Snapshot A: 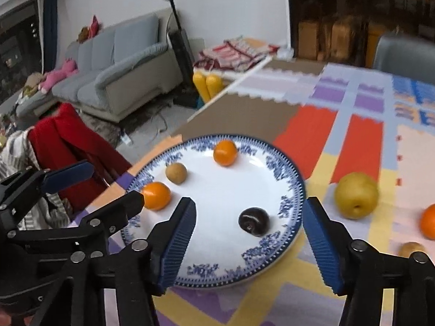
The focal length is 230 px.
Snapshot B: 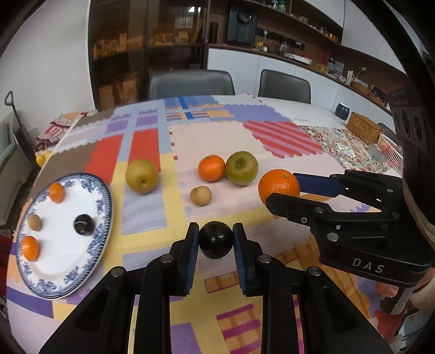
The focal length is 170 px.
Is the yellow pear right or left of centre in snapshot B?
left

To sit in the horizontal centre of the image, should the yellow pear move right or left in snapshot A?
left

